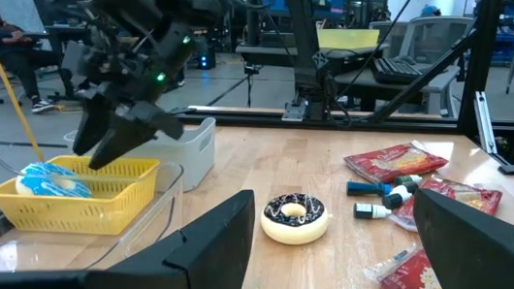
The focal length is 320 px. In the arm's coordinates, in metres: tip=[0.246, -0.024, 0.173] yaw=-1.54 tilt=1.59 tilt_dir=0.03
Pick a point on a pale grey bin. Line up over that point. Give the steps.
Pale grey bin: pixel (190, 146)
Going straight down, the gripper lands: below the image
Gap right in the image ≈ -0.175 m
Gap up in the image ≈ 0.337 m
Image right, in the arm's axes = (cos(yaw), sin(yaw)) = (cos(-1.54), sin(-1.54)) = (0.031, -1.000)
Image up, in the arm's axes = (-sin(yaw), cos(yaw)) = (1.000, 0.031)
Move = gap right × image right + gap up × image up = -0.175 × (0.031, -1.000) + 0.337 × (1.000, 0.031) = (0.332, 0.185) m
New position = tip + move = (0.246, -0.024) + (0.332, 0.185) = (0.578, 0.161) m
Length of the move = √(0.332² + 0.185²) = 0.380 m
Lined up to begin with (within 0.02 m)? 0.380 ≥ 0.02, so no
